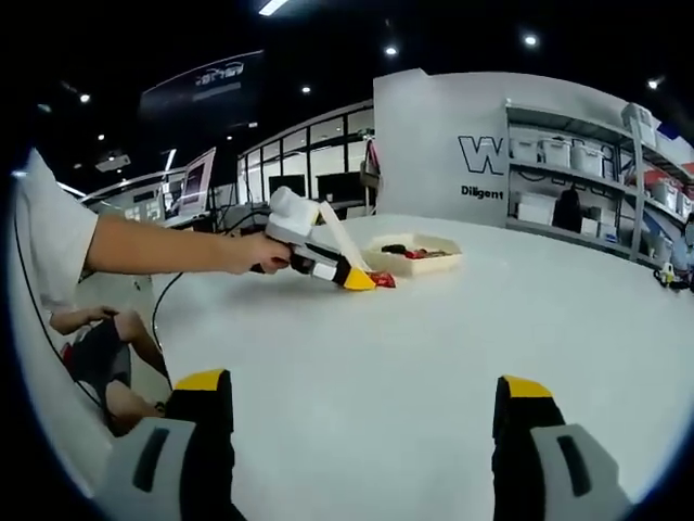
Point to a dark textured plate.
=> No dark textured plate in this image
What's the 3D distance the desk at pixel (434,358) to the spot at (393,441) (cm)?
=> 9.9 centimetres
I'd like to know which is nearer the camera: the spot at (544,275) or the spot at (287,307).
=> The spot at (287,307)
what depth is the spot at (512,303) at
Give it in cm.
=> 28.9 centimetres
